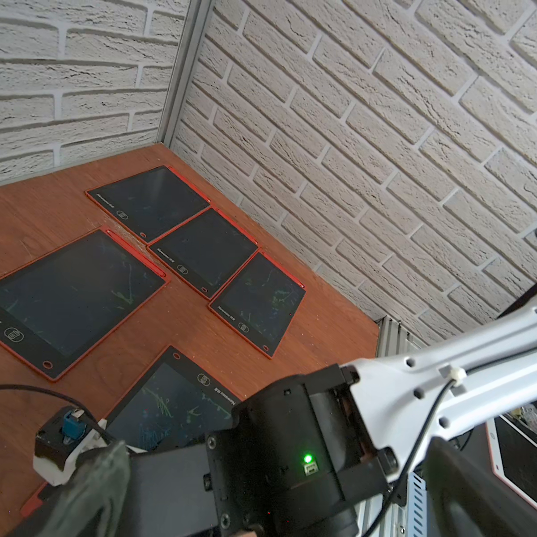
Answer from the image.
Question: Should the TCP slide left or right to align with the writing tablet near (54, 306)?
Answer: left

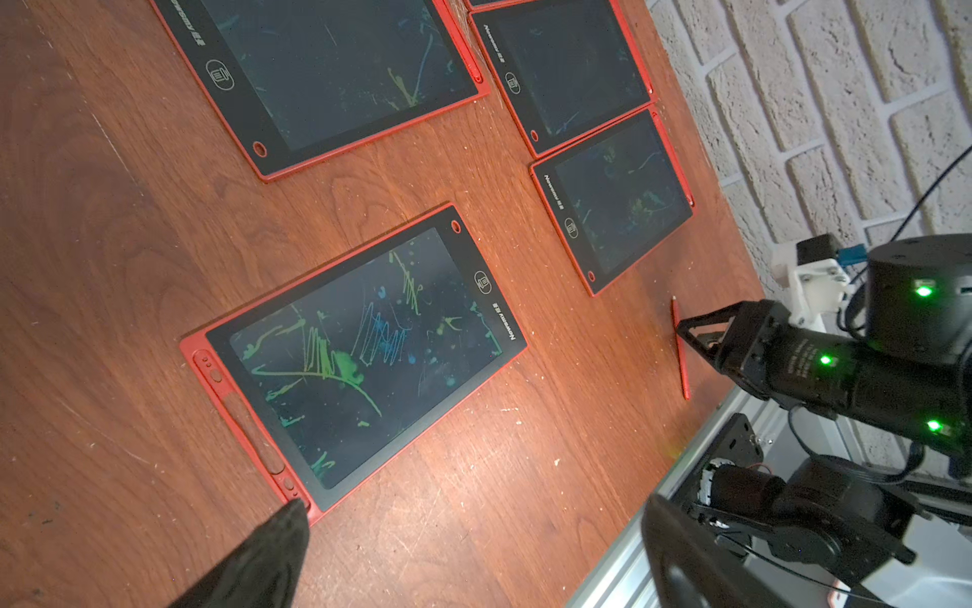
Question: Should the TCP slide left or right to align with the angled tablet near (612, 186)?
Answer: right

